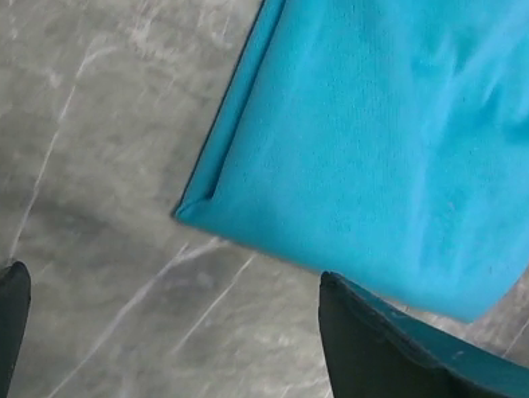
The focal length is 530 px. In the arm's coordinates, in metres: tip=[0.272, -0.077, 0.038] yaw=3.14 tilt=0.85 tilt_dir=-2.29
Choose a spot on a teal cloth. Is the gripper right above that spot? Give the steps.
Teal cloth: at (407, 117)
Where the gripper would land: (122, 253)
Gap right in the picture ~ 0.111 m
Gap up in the picture ~ 0.041 m
Picture right, in the arm's axes = (cos(yaw), sin(yaw)) = (cos(3.14), sin(3.14)) = (-1.000, 0.002)
Picture up, in the arm's axes = (-sin(yaw), cos(yaw)) = (-0.002, -1.000)
Move = gap right * picture right + gap up * picture up = 0.111 * (-1.000, 0.002) + 0.041 * (-0.002, -1.000) = (-0.111, -0.041) m
Goal = tip + move = (0.272, -0.077) + (-0.111, -0.041) = (0.161, -0.118) m
Distance to move = sqrt((-0.111)**2 + (-0.041)**2) = 0.118 m
Lined up (within 0.02 m)? 0.118 >= 0.02, so no
